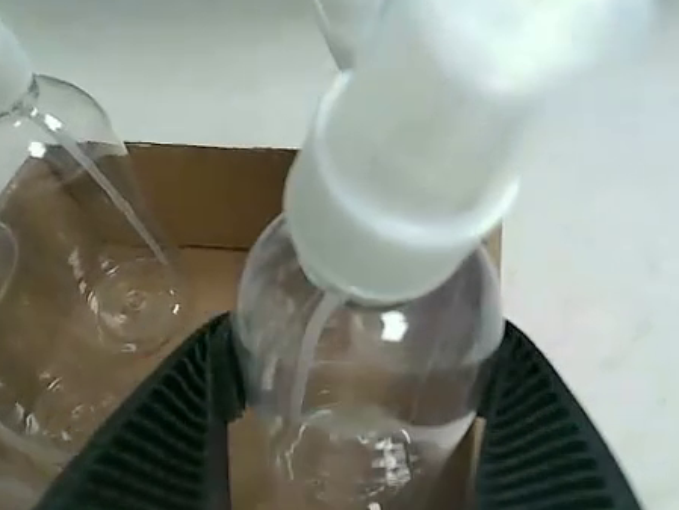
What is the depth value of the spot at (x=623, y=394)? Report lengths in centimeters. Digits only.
21.6

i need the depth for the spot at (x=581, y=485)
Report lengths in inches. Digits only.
3.5

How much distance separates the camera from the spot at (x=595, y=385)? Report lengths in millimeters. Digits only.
219

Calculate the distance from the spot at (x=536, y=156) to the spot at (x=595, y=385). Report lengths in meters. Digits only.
0.109

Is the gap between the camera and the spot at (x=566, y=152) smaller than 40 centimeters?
Yes.

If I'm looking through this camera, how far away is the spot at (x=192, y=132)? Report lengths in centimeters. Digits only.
32.3

